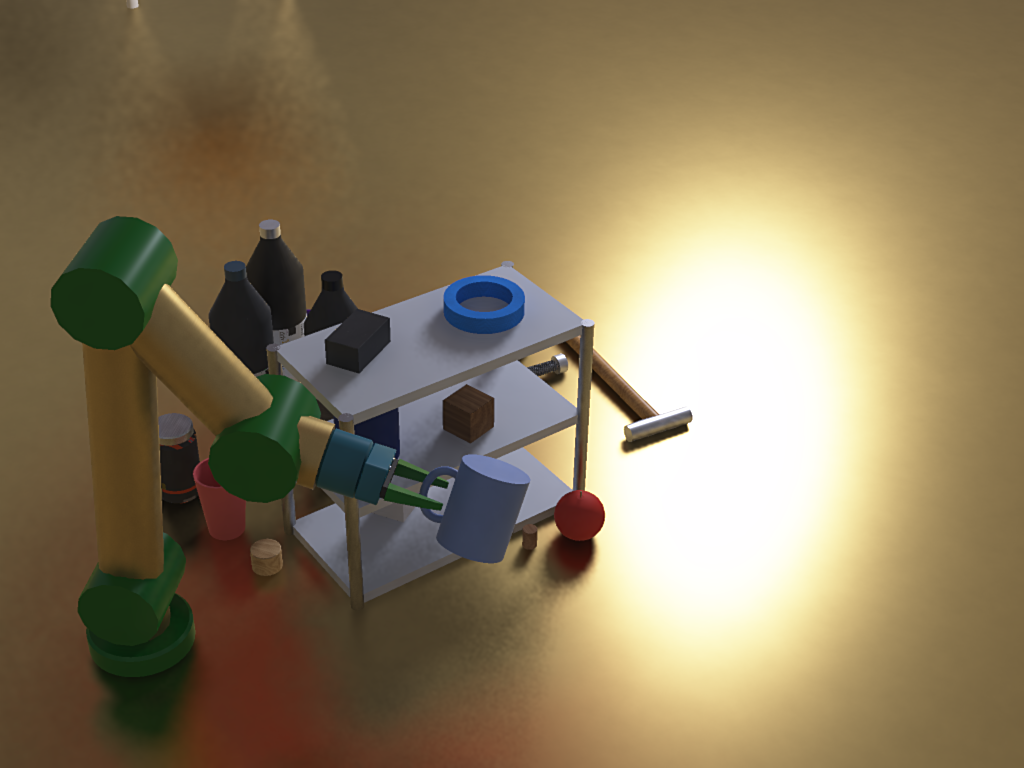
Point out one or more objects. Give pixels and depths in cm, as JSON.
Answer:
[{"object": "block", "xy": [468, 413], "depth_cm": 197.3}, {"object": "bolt", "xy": [551, 366], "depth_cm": 240.2}]

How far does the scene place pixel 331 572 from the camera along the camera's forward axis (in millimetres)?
2017

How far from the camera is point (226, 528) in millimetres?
2064

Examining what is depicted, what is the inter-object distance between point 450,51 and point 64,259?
46.13 inches

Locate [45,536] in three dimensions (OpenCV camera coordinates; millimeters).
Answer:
(-651, 213, 2080)

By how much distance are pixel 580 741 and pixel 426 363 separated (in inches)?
19.85

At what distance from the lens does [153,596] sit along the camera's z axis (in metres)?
1.810

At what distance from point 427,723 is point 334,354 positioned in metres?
0.469

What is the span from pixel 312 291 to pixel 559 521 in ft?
2.541

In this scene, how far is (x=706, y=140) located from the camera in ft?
10.245

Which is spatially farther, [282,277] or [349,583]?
[282,277]

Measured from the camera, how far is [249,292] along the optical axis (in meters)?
2.093

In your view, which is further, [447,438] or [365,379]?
[447,438]

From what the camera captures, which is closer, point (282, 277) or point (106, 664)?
point (106, 664)

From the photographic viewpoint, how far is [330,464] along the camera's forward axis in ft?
5.480

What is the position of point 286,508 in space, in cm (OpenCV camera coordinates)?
(-31.2, 17.2, 206.2)

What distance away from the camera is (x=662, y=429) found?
2284 millimetres

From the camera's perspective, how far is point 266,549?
2.017m
